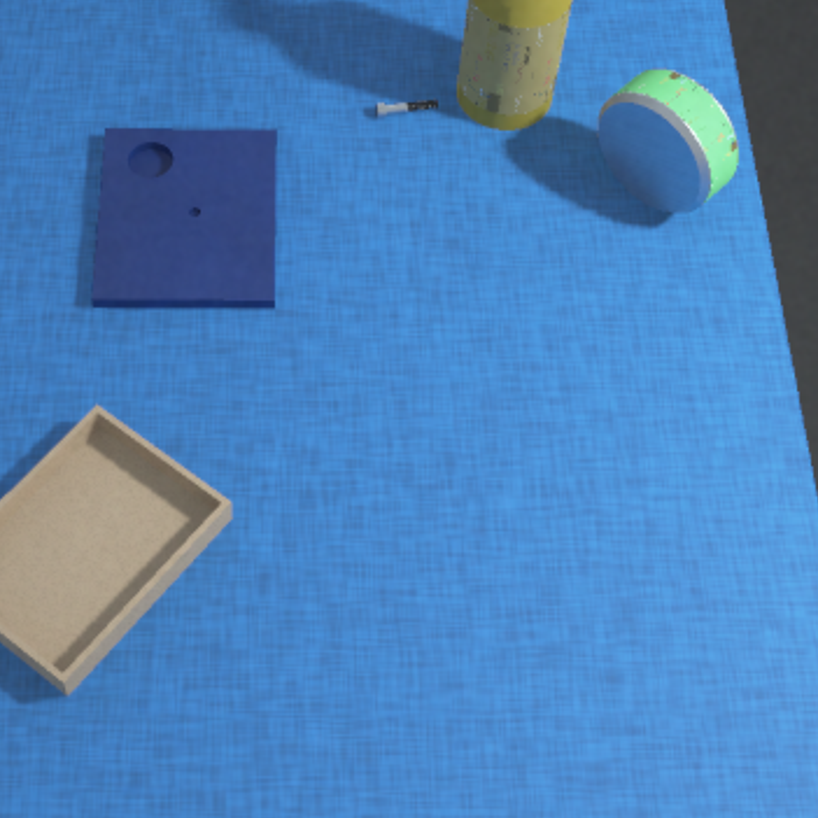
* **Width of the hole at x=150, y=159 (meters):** 0.029 meters
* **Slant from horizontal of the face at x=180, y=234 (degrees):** 0 degrees
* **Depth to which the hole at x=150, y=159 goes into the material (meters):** 0.007 meters
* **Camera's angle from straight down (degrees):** 31 degrees
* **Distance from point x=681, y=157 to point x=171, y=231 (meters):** 0.306 meters
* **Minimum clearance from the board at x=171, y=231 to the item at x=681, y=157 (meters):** 0.199 meters
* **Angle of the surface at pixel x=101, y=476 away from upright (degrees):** 90 degrees
